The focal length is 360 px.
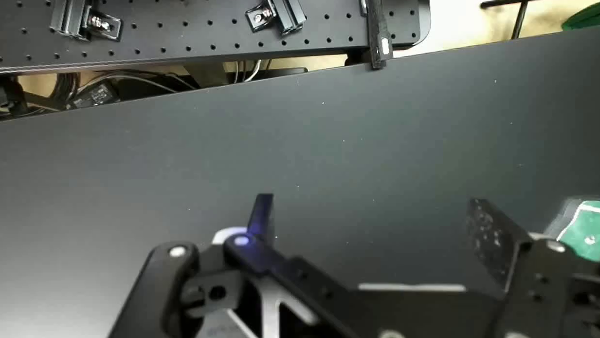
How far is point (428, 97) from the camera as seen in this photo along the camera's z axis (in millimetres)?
503

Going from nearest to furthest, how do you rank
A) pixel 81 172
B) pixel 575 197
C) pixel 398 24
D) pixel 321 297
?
pixel 321 297 < pixel 81 172 < pixel 398 24 < pixel 575 197

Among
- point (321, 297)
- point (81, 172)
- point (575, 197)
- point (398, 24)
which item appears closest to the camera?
point (321, 297)

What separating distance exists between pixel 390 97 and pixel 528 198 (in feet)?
0.893

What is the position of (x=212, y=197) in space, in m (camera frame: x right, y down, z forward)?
(-0.114, 0.037, 0.468)

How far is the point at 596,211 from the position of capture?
54.7cm

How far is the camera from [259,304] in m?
0.100

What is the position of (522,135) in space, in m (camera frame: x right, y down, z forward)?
(0.334, -0.051, 0.532)

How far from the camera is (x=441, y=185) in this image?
518mm

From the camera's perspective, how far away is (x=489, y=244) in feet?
0.459

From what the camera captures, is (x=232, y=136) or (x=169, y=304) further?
(x=232, y=136)

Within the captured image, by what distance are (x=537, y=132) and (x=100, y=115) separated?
61.1cm

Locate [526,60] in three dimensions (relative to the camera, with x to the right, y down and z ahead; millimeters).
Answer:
(335, -160, 524)

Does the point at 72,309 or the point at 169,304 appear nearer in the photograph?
the point at 169,304

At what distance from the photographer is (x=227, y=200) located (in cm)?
47.2

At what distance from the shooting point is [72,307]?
1.493ft

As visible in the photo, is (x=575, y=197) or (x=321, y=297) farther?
(x=575, y=197)

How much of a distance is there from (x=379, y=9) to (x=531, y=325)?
1.541 ft

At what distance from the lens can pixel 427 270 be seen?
1.731 ft

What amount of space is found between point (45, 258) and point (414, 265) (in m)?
0.489

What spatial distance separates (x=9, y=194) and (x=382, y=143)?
471 millimetres

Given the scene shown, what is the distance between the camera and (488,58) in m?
0.514

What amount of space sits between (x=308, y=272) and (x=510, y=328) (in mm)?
46
